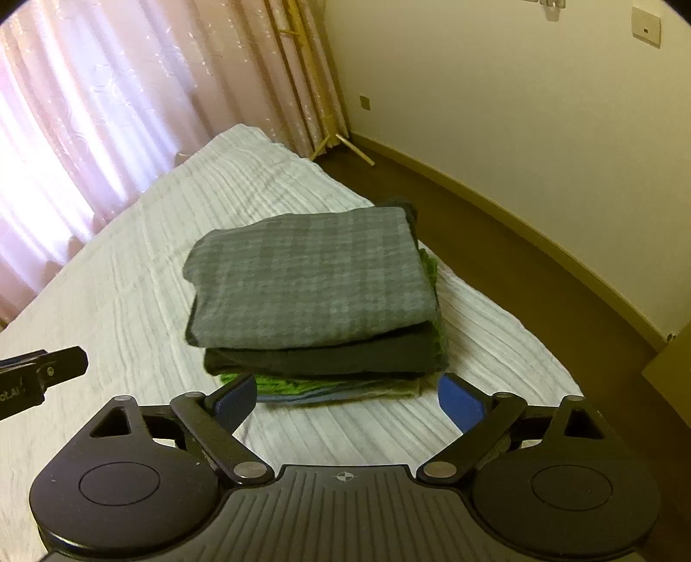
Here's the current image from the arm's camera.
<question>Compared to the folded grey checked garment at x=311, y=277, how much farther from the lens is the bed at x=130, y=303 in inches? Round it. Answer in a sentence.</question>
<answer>The camera's distance to the bed at x=130, y=303 is greater than its distance to the folded grey checked garment at x=311, y=277 by 10 inches.</answer>
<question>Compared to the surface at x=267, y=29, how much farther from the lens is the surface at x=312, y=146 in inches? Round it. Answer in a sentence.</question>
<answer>The camera's distance to the surface at x=312, y=146 is greater than its distance to the surface at x=267, y=29 by 24 inches.</answer>
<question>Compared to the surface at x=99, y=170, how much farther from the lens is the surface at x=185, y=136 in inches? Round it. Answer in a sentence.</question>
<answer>The camera's distance to the surface at x=185, y=136 is greater than its distance to the surface at x=99, y=170 by 8 inches.</answer>
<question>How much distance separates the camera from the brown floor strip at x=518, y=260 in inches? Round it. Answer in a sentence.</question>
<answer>As far as I can tell, the brown floor strip at x=518, y=260 is 47 inches from the camera.</answer>
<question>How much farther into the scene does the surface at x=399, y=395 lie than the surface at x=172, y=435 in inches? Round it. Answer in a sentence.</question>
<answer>The depth of the surface at x=399, y=395 minus the depth of the surface at x=172, y=435 comes out to 12 inches.</answer>
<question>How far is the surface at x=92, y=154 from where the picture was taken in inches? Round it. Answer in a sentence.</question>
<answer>Along the camera's viewing axis, the surface at x=92, y=154 is 42 inches out.</answer>
